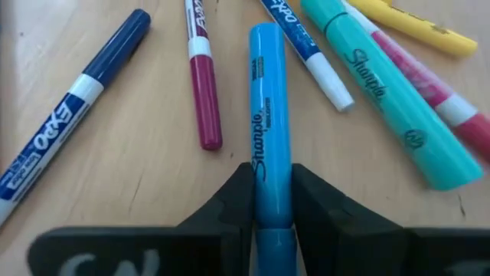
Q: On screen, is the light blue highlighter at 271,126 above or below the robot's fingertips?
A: above
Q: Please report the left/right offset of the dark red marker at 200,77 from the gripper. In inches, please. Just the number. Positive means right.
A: -1.2
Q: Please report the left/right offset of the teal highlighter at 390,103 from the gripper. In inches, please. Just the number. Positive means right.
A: +2.2
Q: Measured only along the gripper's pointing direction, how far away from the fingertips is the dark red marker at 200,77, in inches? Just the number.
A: 0.8
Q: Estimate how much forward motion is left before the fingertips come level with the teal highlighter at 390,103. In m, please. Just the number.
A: 0.014
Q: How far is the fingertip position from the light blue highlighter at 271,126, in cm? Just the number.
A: 2.6
